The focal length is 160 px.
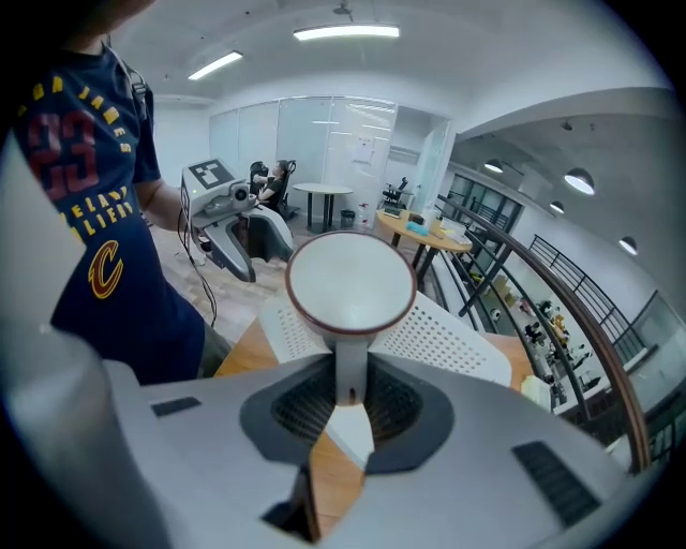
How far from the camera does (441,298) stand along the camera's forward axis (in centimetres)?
178.9

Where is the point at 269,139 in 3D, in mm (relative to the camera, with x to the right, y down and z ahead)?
(-1614, -2655, 2475)

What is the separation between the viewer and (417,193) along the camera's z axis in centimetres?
341.3

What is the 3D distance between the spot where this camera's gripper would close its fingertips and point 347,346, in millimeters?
22

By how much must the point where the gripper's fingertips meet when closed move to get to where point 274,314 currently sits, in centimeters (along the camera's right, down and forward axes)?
(-11.1, 1.3, 12.7)

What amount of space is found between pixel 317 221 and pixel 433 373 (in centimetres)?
327.7

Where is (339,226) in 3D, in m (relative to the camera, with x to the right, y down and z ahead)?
(-0.209, -0.874, 2.999)

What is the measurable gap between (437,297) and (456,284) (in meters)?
0.31

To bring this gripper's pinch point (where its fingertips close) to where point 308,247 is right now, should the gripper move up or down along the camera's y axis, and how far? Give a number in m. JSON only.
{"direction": "up", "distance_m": 0.071}

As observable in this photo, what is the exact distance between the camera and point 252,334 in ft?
1.32

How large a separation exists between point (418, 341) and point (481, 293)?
137.5 centimetres

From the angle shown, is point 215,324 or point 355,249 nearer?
point 355,249

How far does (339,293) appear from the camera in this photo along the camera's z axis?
99mm

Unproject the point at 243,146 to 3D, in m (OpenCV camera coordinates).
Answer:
(-2.299, -2.728, 2.562)

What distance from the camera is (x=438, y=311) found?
0.879ft

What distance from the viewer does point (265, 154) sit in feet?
8.70

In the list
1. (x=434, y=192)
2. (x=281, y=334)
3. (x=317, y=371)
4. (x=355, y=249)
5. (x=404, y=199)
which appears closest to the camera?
(x=317, y=371)

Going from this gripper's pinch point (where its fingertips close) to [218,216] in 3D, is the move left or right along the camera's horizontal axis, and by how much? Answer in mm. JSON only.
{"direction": "left", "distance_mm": 172}

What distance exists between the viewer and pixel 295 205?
10.081ft

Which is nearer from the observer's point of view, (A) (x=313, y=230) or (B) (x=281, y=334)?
(B) (x=281, y=334)

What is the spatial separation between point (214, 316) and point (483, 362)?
1.73 meters

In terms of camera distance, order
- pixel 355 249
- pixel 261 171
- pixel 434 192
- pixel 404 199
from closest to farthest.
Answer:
pixel 355 249
pixel 261 171
pixel 434 192
pixel 404 199

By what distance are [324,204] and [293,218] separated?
0.72m

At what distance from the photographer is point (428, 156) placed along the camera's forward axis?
2846 millimetres

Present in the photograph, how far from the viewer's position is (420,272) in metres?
1.54

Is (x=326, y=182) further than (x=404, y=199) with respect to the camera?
No

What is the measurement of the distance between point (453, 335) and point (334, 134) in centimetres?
334.5
